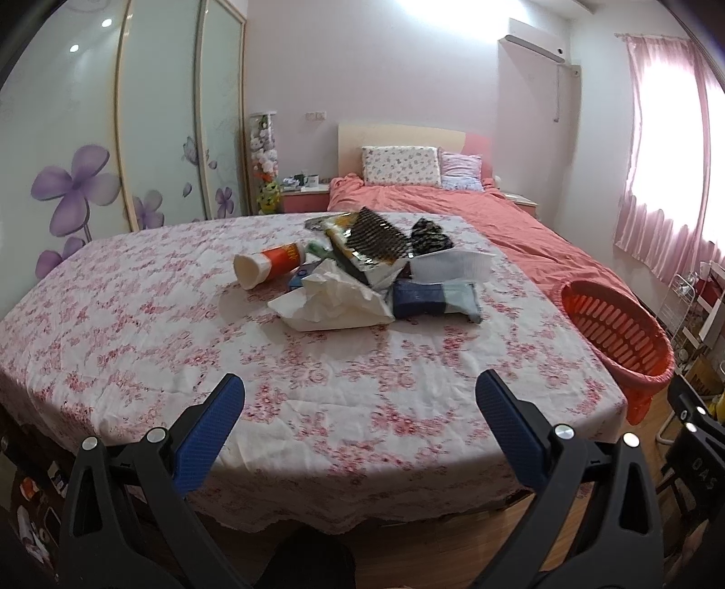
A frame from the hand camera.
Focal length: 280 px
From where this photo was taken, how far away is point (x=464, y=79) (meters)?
1.985 meters, roughly.
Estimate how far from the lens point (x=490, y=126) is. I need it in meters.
Estimated at 2.249 meters.
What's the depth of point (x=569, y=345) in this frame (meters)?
Point (x=569, y=345) sits about 0.265 meters away.
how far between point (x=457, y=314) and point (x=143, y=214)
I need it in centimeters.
It comes to 143.8 centimeters.
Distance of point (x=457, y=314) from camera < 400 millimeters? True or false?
true
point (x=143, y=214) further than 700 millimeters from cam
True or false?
true
